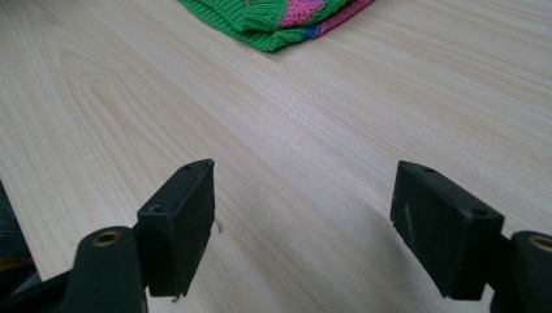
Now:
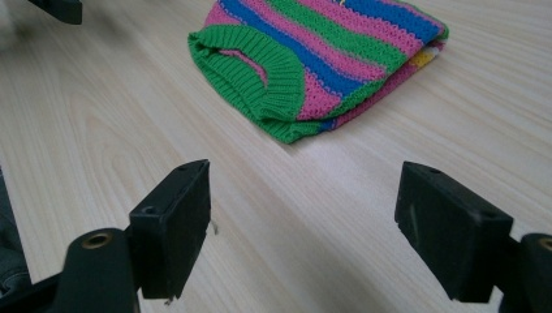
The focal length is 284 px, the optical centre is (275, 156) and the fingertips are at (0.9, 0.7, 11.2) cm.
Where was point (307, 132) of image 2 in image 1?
[291, 38]
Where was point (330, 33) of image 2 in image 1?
out of view
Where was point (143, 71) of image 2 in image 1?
[117, 5]
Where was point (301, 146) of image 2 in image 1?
[285, 54]
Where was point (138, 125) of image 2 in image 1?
[118, 54]
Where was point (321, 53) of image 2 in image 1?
out of view
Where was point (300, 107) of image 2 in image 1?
[283, 13]
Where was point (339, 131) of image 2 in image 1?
[322, 38]
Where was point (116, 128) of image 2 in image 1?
[94, 58]
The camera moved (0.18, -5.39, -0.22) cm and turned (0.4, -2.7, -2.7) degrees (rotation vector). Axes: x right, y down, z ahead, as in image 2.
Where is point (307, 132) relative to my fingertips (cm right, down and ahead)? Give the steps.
In image 1: (291, 38)
Lens distortion: small
With the camera's turn undone = (291, 38) rotated by (-0.4, 2.7, 2.7) degrees = (310, 41)
Disparity in y = 41 - 132 = -91 px
Pixels from centre = 41 - 156 = -115 px
Depth = (focal length * move down - pixels from centre * move ahead) / disparity = (284 * (-5.39) - (-115) * (-0.22)) / (-91) = (-1530.76 - 25.3) / (-91) = -1556.06 / (-91) = 17.1 cm
Right of the camera = (x - centre x) * depth / focal length = (307 - 275) * 17.1 / 284 = 1.9 cm
Down from the camera = (y - centre y) * depth / focal length = (132 - 156) * 17.1 / 284 = -1.4 cm
From the fingertips = (right, down, depth) - fingertips = (1.9, -1.4, 17.1) - (0.9, 0.7, 11.2) = (1.0, -2.1, 5.9) cm
Would closing now pinch that exact spot? no
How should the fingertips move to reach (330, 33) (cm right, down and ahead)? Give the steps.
In image 1: out of view, so can't triangulate
Estimated depth: about 20.0 cm
Right of the camera = (x - centre x) * depth / focal length = (330 - 275) * 20.0 / 284 = 3.9 cm
Down from the camera = (y - centre y) * depth / focal length = (33 - 156) * 20.0 / 284 = -8.7 cm
From the fingertips = (right, down, depth) - fingertips = (3.9, -8.7, 20.0) - (0.9, 0.7, 11.2) = (3.0, -9.4, 8.8) cm
Would closing now pinch that exact spot? no
